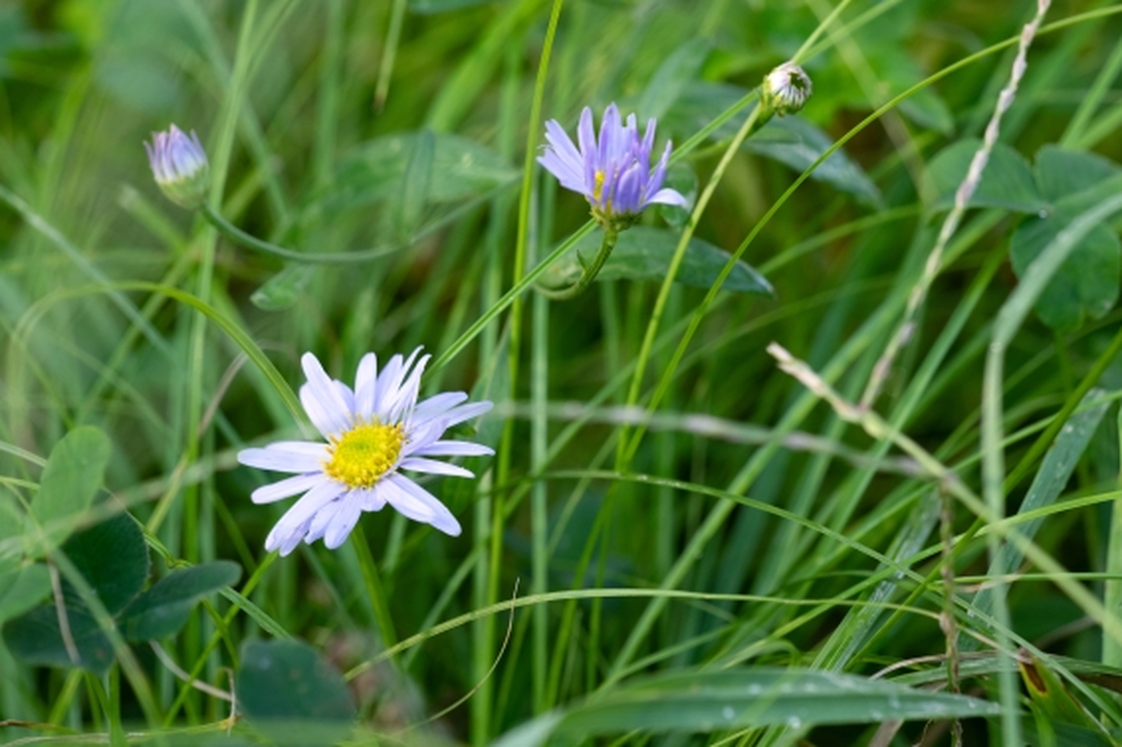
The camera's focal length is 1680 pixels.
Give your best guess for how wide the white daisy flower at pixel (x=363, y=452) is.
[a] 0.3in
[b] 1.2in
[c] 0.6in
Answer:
b
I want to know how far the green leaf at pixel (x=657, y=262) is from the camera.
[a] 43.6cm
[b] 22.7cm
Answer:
b
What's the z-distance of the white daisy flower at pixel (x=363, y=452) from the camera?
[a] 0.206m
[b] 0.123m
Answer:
a
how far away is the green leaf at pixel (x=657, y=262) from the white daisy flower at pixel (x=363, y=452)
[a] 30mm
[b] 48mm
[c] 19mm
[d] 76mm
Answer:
b
